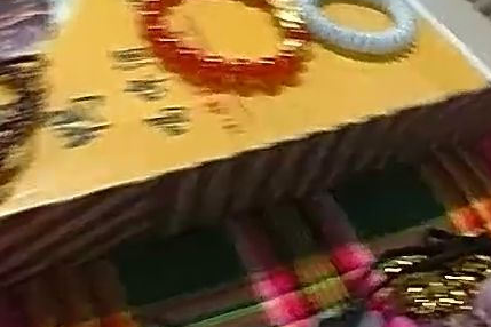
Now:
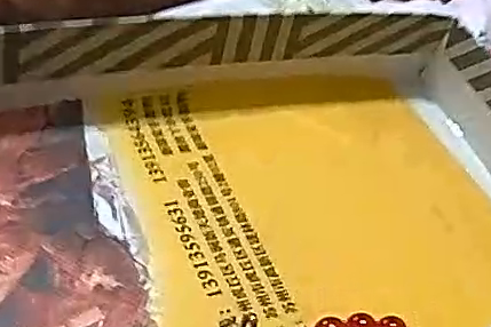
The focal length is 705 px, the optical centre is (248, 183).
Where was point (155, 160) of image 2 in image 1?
out of view
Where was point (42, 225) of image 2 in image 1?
out of view
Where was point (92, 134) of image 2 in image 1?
out of view
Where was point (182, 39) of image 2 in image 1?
out of view
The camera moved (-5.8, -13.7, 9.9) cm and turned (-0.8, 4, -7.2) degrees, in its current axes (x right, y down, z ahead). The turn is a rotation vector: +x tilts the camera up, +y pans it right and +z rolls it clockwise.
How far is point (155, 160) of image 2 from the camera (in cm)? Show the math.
In image 1: out of view, so can't triangulate
Estimated depth ≈ 22.4 cm
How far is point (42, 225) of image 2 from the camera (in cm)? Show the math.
In image 1: out of view, so can't triangulate
Estimated depth ≈ 19.5 cm
